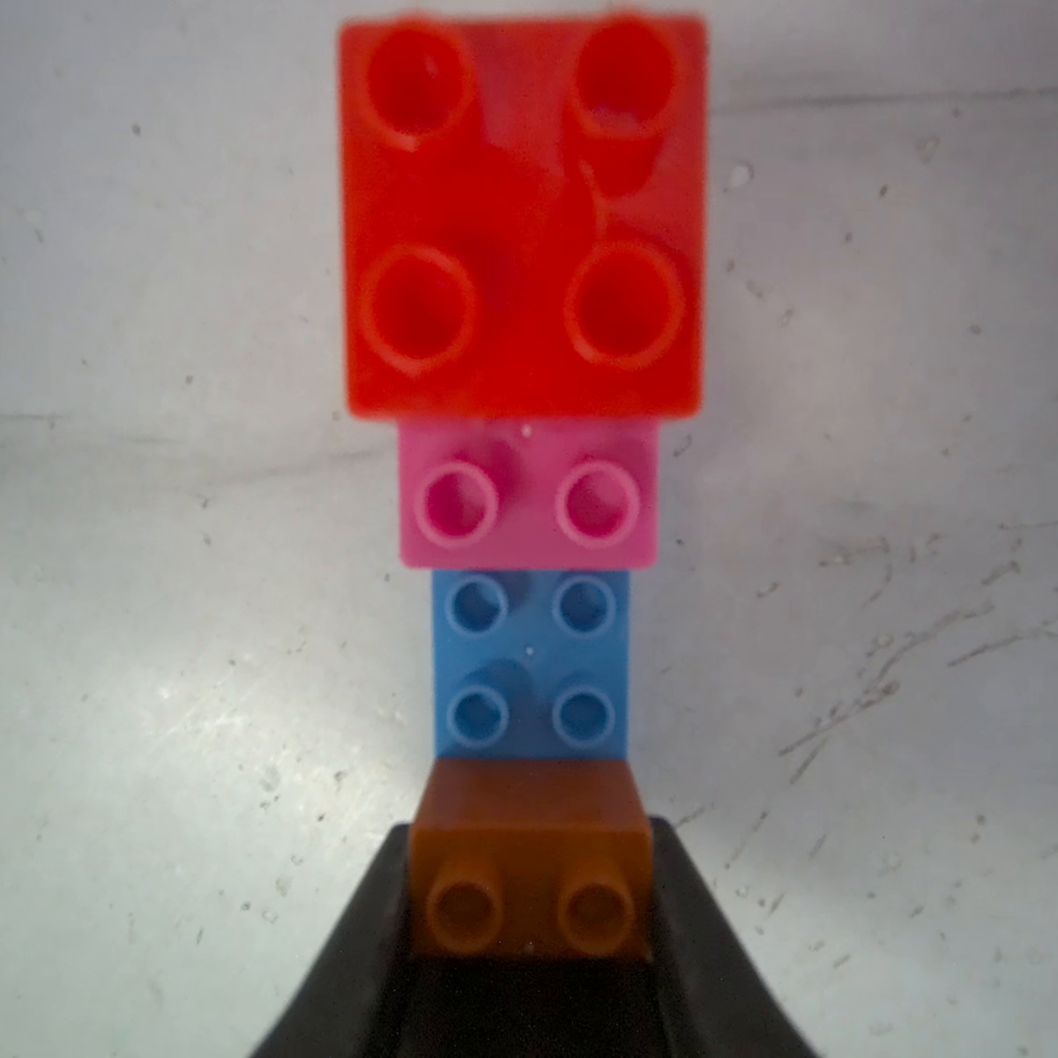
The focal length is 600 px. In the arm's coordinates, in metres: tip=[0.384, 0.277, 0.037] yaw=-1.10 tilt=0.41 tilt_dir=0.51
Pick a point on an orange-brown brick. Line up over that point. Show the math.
Orange-brown brick: pixel (529, 880)
Spot straight below the gripper: (528, 856)
Gap right in the image ≈ 0.001 m
Gap up in the image ≈ 0.008 m (as if seen from straight overhead; perspective puts the point's pixel below the landing spot)
Image right, in the arm's axes = (cos(yaw), sin(yaw)) = (cos(-1.10), sin(-1.10)) = (0.454, -0.891)
Image up, in the arm's axes = (-sin(yaw), cos(yaw)) = (0.891, 0.454)
Move = gap right × image right + gap up × image up = 0.001 × (0.454, -0.891) + 0.008 × (0.891, 0.454) = (0.008, 0.003) m
New position = tip + move = (0.384, 0.277) + (0.008, 0.003) = (0.392, 0.280) m
Distance to move = √(0.008² + 0.003²) = 0.009 m
Lined up already (within 0.02 m)? 0.009 < 0.02, so yes
